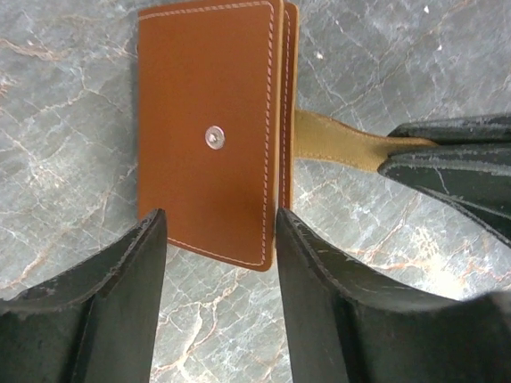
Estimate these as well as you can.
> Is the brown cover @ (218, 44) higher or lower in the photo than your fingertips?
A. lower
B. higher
B
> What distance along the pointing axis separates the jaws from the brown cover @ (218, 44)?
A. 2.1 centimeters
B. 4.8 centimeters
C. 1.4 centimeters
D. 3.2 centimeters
B
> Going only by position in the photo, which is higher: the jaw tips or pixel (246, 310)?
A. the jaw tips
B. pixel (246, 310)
A
